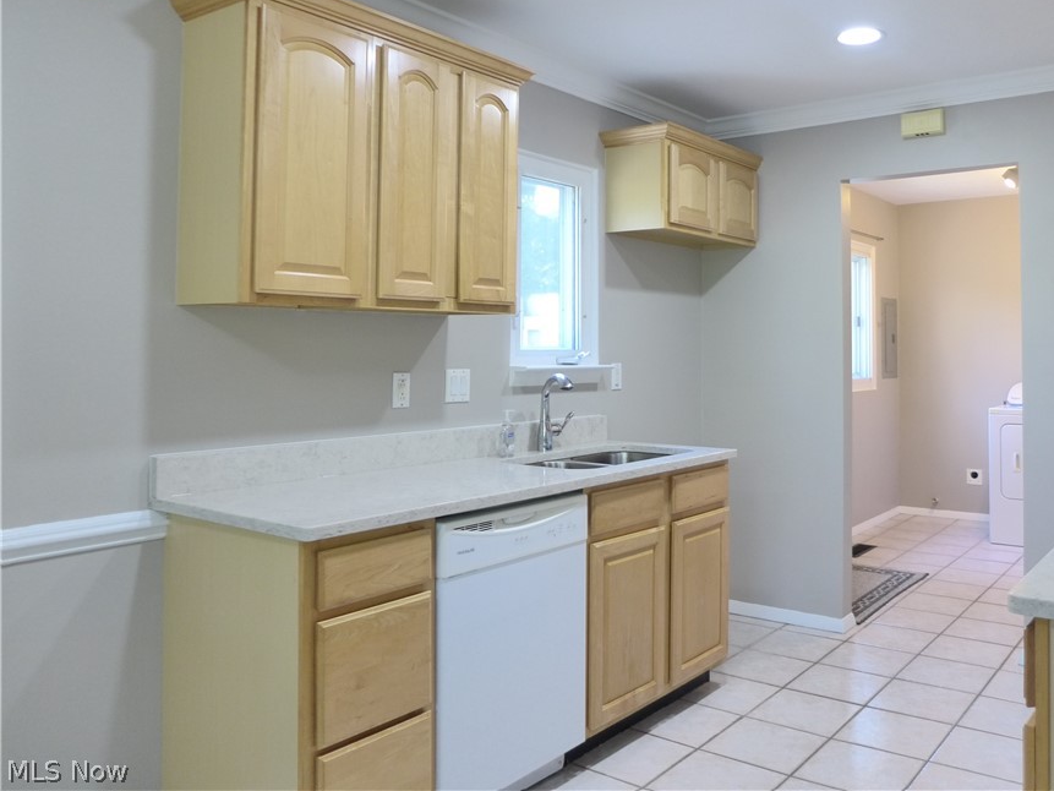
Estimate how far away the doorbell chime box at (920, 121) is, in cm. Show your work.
Edge pixels: (900, 126), (945, 121)
True size: about 20.1 cm
Size in the image = sqrt((945 - 900)^2 + (126 - 121)^2) = 45 px
Focal length: about 870 px
Distance from the camera = focal length * true size / size in the image = 870 * 20.1 / 45 = 388.6 cm
